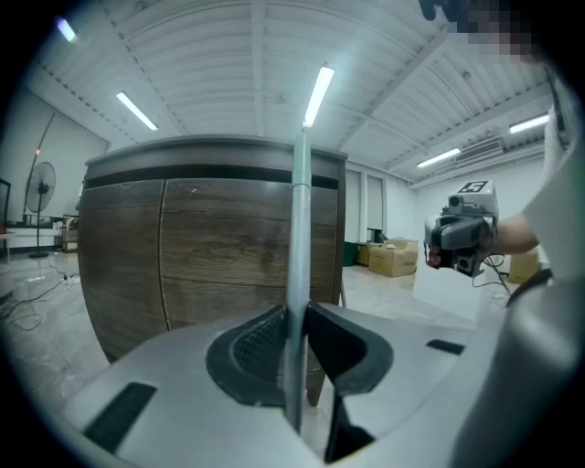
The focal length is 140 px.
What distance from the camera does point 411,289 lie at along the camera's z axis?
4.585 feet

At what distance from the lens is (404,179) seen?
3.914m

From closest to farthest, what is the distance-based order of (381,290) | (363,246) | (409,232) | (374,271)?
(381,290)
(374,271)
(363,246)
(409,232)

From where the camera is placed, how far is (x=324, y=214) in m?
0.279

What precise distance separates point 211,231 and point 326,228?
226mm

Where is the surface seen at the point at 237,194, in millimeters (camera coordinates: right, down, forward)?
(-111, -77, 246)

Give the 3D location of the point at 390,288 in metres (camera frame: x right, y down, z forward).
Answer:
(1.233, 0.698, 1.510)

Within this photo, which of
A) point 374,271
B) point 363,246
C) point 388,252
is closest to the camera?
point 388,252

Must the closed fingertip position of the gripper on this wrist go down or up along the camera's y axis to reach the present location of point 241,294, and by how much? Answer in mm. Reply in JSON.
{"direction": "down", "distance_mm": 64}

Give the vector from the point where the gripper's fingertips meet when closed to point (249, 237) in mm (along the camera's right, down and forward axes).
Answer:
(-93, -48, 140)

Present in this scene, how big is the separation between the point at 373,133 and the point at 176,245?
3.738m

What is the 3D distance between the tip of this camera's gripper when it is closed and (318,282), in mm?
176

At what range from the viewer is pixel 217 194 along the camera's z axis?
0.782ft

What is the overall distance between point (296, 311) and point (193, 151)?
13.25 inches

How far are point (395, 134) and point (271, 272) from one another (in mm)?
3814

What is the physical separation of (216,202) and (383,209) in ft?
15.336

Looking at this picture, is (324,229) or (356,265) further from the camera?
(356,265)

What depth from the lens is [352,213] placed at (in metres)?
3.652

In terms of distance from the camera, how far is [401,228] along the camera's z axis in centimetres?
381.7

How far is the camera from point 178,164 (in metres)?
0.216

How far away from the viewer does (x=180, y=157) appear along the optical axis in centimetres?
21.6

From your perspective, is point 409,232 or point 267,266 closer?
point 267,266

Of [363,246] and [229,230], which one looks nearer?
[229,230]

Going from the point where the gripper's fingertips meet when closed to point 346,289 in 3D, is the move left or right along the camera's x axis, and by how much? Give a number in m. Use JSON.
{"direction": "right", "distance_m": 0.610}

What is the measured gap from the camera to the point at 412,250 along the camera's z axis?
211.9 centimetres

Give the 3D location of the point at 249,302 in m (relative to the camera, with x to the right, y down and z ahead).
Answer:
(-0.091, 0.133, 0.247)

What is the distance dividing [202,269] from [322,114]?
315.9cm
